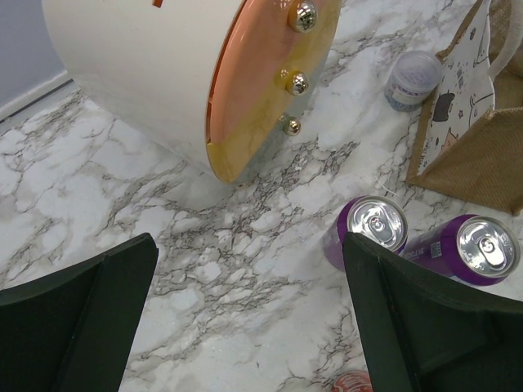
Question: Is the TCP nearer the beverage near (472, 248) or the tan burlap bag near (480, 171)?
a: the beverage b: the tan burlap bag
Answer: a: the beverage

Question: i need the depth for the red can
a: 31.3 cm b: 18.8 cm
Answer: a: 31.3 cm

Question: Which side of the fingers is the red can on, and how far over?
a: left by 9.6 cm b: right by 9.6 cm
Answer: b: right by 9.6 cm

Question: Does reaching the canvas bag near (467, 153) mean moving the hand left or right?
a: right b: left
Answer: a: right

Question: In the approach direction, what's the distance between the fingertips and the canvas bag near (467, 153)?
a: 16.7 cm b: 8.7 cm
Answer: a: 16.7 cm

